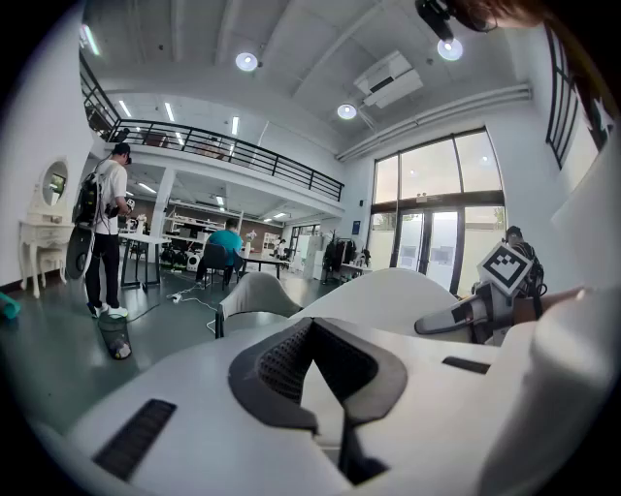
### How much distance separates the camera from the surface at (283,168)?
Measured from the camera, the surface at (283,168) is 4.126 meters away.

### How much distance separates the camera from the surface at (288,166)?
Measured from the camera, the surface at (288,166) is 4.112 meters away.

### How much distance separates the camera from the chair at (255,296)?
Measured from the camera, the chair at (255,296) is 0.923 meters away.

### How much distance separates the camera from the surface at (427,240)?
Measured from the camera, the surface at (427,240) is 2.923 meters away.

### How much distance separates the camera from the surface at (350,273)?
Measured from the camera, the surface at (350,273) is 3.748 meters away.

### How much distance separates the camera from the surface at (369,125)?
Measured from the camera, the surface at (369,125) is 3.557 meters away.

